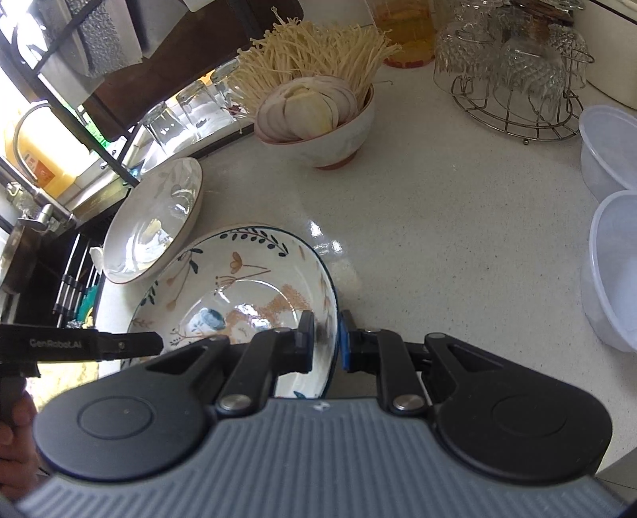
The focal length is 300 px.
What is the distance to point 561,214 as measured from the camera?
18.2 centimetres

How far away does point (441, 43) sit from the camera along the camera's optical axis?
0.694 ft

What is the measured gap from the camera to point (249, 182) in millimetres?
323

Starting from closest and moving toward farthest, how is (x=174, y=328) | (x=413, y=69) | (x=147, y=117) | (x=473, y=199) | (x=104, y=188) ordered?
(x=174, y=328)
(x=473, y=199)
(x=413, y=69)
(x=147, y=117)
(x=104, y=188)

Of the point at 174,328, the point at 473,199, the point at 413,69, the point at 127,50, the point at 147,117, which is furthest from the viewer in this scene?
the point at 147,117

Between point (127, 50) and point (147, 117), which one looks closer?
point (127, 50)

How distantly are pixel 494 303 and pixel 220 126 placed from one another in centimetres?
41.5

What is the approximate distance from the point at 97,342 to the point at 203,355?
117mm

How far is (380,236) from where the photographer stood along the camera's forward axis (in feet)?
0.760

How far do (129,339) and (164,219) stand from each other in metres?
0.225

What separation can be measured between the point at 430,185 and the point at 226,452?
244 mm

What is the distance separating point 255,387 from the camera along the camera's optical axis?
0.201ft

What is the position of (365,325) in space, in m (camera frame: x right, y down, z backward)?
(0.030, 0.055, -0.199)

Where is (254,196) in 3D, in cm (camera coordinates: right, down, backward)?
(-7.3, -5.3, -30.7)

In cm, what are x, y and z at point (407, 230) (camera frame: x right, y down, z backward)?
(6.6, -1.2, -22.6)

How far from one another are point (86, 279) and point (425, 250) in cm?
68.4

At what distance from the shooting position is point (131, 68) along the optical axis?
1.032ft

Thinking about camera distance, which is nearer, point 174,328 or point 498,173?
point 174,328

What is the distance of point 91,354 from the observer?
0.124 meters

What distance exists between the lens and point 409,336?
185 mm

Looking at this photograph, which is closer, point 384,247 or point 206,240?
point 206,240

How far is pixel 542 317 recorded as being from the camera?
0.155 m

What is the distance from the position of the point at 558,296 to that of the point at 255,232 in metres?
0.219
